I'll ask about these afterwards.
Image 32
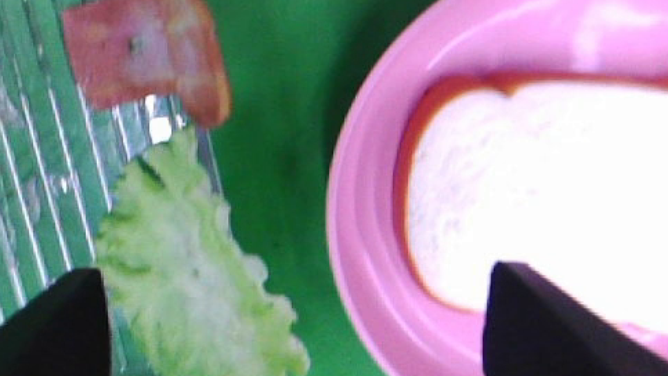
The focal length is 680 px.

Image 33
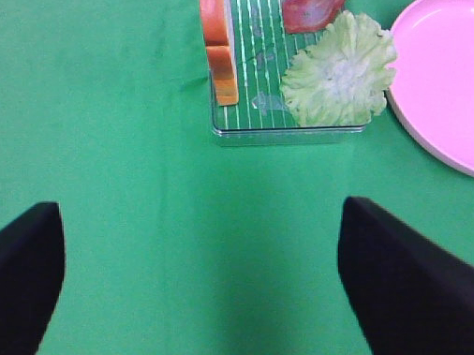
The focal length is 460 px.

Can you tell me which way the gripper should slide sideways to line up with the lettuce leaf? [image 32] left
